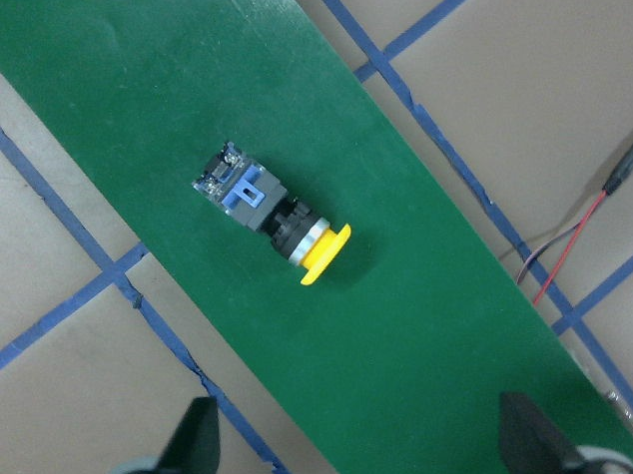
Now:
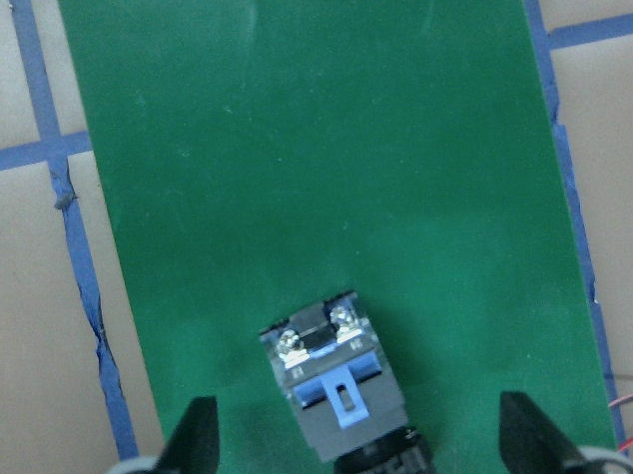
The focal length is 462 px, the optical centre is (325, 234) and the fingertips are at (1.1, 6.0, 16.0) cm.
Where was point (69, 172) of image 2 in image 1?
[130, 282]
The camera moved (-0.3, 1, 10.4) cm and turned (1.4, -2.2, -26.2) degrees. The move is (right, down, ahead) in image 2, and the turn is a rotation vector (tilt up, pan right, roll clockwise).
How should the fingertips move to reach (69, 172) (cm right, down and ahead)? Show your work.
In image 1: (130, 282)
Lens distortion: small
Corrected for the turn = (130, 282) rotated by (-1.4, 2.2, 26.2) degrees = (146, 206)
Disparity in x = 146 - 69 = 77 px
Pixels from centre = 146 - 325 = -179 px
Depth = (focal length * move right - pixels from centre * move ahead) / disparity = (462 * (-0.3) - (-179) * 10.4) / 77 = (-138.6 - (-1861.6)) / 77 = 1723 / 77 = 22.4 cm
Right of the camera = (x - centre x) * depth / focal length = (69 - 325) * 22.4 / 462 = -12.4 cm
Down from the camera = (y - centre y) * depth / focal length = (172 - 234) * 22.4 / 462 = -3.0 cm
From the fingertips = (right, down, depth) - fingertips = (-12.4, -3.0, 22.4) - (1.1, 6.0, 16.0) = (-13.5, -9.0, 6.4) cm
If I closed now, would that point be between the fingertips? no
